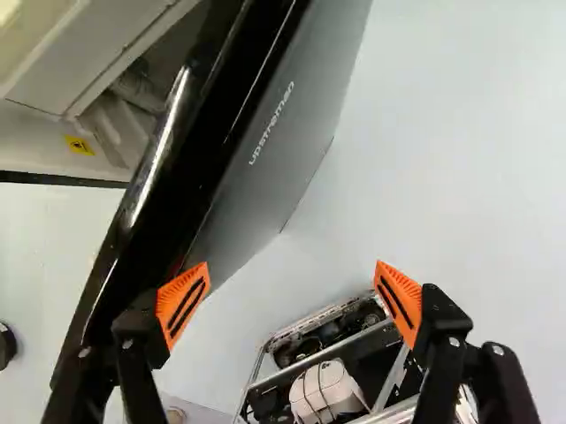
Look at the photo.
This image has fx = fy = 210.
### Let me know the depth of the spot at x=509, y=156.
The camera is 786 millimetres from the spot at x=509, y=156.

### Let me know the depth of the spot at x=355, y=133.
The camera is 851 millimetres from the spot at x=355, y=133.

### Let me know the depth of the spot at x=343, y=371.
The camera is 531 millimetres from the spot at x=343, y=371.

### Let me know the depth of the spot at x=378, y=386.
The camera is 521 millimetres from the spot at x=378, y=386.

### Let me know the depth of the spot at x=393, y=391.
The camera is 418 millimetres from the spot at x=393, y=391.

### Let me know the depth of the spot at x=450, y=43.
The camera is 776 millimetres from the spot at x=450, y=43.

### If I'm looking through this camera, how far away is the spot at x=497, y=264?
Depth: 828 millimetres.

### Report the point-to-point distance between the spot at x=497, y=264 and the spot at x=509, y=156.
They're about 422 millimetres apart.

